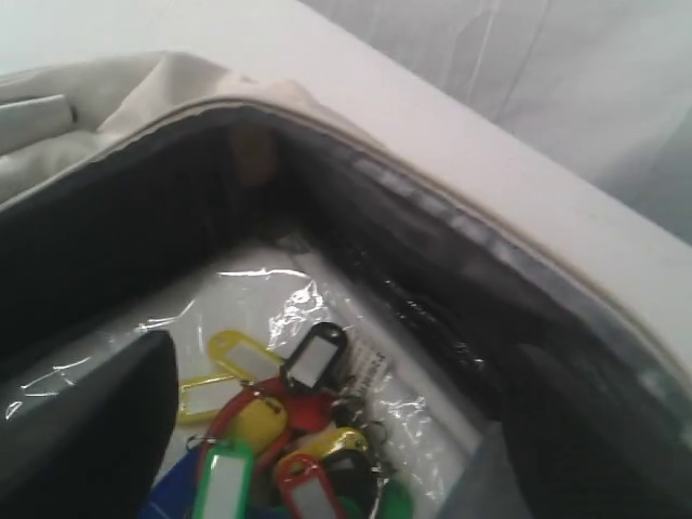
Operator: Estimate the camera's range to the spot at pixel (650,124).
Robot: Roughly 52.0 cm from the viewpoint.
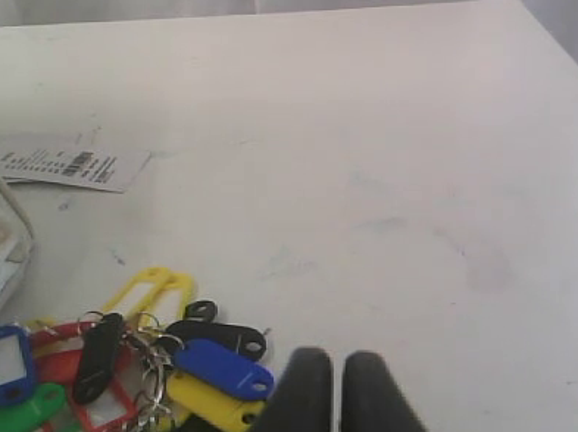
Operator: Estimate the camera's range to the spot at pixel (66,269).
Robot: Roughly 41.9 cm from the viewpoint.
